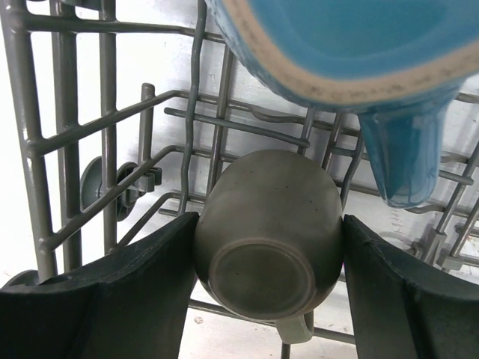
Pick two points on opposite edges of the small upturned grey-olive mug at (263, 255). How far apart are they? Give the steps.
Actual size ≈ 7.1 cm
Opposite edges: (238, 315), (307, 158)
Apparent size = sqrt((307 - 238)^2 + (315 - 158)^2) = 171 px
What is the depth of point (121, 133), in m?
0.174
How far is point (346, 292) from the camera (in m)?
0.206
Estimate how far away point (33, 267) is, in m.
0.221
